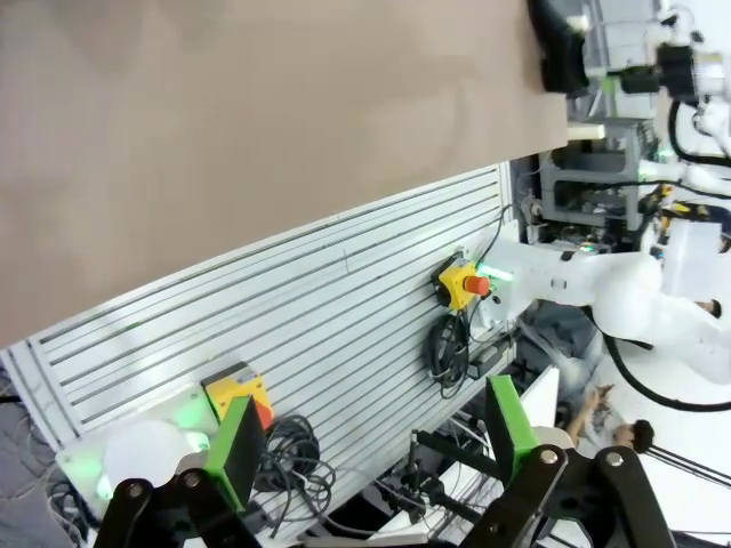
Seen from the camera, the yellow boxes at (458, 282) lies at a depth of 80.6 centimetres.
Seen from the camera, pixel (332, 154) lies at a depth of 45.7 centimetres.
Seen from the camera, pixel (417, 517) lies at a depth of 79.8 centimetres.
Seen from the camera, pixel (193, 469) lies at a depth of 11.4 centimetres.
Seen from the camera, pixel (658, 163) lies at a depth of 193.9 centimetres.
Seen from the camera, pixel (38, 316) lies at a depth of 27.9 centimetres.
